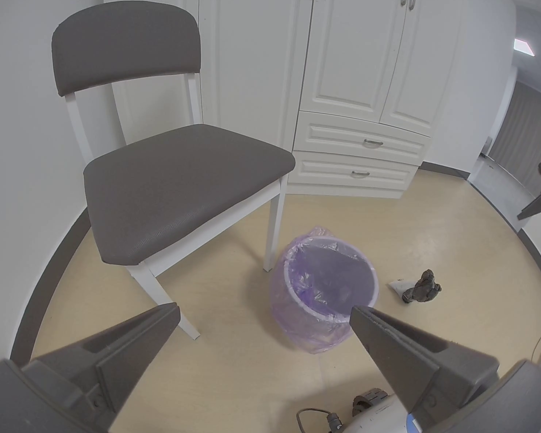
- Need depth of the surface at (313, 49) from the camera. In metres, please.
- Approx. 0.56m.
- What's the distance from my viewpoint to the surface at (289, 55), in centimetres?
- Approx. 57cm.
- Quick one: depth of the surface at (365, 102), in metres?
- Approx. 0.70m.
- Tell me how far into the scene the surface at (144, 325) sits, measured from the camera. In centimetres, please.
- Approx. 6cm.
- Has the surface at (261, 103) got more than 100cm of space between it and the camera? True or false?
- False.
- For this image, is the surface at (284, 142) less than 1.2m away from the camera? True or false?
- True.
